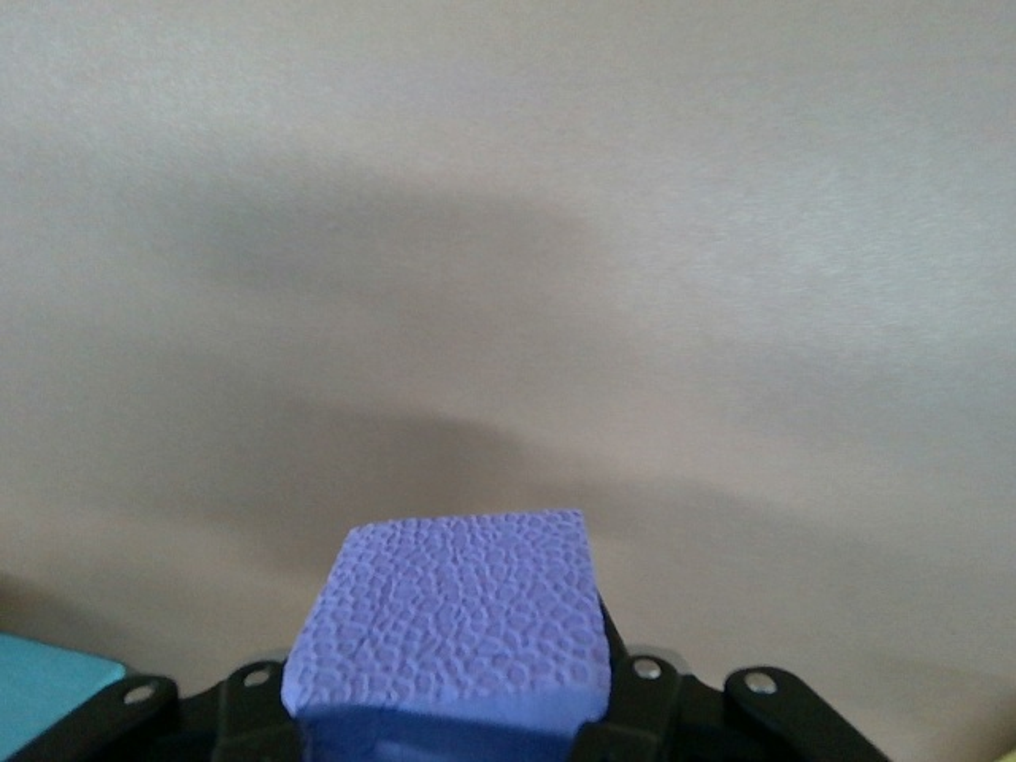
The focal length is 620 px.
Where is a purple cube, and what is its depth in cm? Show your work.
Location: (453, 642)
Opposite edges: (299, 635), (604, 635)
Size in pixels = 604 - 299 = 305 px
Real size ≈ 5.7 cm
Distance = focal length × real size / size in pixels = 620 × 5.7 / 305 = 11.6 cm
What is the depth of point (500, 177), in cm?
20.5
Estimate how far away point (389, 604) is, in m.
0.123
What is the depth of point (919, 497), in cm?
21.7
